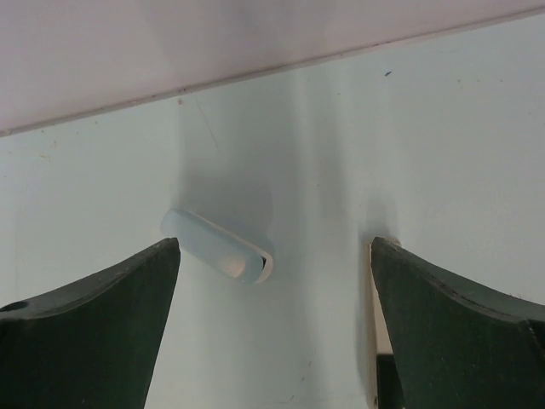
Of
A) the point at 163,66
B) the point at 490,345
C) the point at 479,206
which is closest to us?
the point at 490,345

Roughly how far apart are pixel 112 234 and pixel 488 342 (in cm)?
35.9

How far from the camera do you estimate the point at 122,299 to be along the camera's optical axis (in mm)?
96

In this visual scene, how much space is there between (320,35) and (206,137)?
0.146 m

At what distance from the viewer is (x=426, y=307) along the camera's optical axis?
95 mm

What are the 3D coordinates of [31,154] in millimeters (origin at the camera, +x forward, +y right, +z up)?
(392, -291, 62)

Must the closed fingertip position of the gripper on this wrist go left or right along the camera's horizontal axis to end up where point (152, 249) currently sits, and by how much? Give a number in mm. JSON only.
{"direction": "left", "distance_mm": 46}

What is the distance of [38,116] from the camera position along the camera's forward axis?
369 millimetres

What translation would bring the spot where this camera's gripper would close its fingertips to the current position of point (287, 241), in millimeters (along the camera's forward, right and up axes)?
(159, 11, -15)

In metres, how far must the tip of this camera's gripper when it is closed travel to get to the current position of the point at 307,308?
0.167

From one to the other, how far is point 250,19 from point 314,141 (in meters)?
0.116

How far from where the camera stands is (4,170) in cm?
39.9

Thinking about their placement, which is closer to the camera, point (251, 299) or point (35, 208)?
point (251, 299)

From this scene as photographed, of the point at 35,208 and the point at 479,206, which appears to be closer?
the point at 479,206

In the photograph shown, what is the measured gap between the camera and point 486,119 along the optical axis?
0.923 feet

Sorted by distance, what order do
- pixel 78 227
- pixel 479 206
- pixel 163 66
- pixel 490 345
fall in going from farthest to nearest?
pixel 78 227, pixel 163 66, pixel 479 206, pixel 490 345

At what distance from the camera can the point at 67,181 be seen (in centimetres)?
37.6

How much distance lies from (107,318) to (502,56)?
34.9 centimetres

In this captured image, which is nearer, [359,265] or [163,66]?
[359,265]

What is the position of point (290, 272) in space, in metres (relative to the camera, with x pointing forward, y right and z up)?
(0.304, 0.013, -0.060)

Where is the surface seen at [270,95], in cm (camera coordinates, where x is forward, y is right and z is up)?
(33.2, -0.6, 11.1)

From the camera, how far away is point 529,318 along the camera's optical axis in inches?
2.42

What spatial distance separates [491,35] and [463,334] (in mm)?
314

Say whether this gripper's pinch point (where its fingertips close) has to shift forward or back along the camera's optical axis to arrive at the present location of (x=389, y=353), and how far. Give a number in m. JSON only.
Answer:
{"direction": "forward", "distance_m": 0.092}

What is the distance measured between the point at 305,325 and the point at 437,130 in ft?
0.679

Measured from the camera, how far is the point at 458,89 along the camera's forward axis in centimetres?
29.0

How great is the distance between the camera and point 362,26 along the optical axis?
0.286 meters
